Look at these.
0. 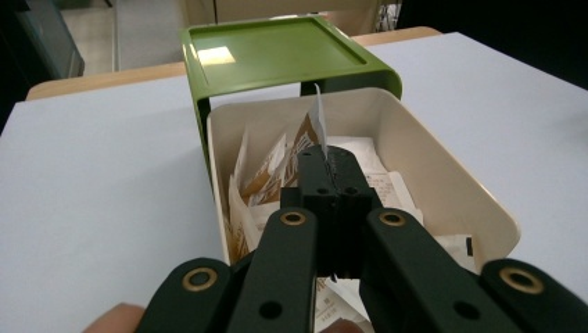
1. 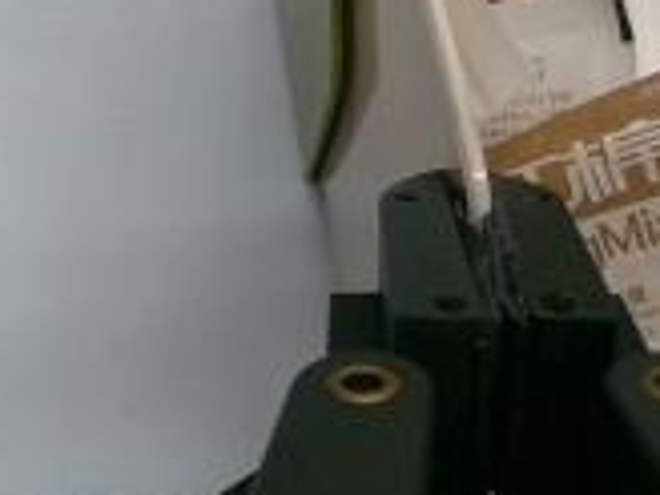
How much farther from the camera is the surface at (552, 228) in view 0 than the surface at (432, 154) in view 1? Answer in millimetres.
154 mm
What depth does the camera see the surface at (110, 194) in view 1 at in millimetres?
228 mm
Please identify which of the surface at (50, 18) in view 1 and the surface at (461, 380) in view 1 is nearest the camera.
the surface at (461, 380) in view 1
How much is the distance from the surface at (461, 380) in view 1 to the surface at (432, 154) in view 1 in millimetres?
46 mm
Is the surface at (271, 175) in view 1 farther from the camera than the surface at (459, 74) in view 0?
nope
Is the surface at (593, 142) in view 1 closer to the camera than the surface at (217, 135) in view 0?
yep
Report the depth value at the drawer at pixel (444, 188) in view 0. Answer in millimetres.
180 mm
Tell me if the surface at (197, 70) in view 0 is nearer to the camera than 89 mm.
nope
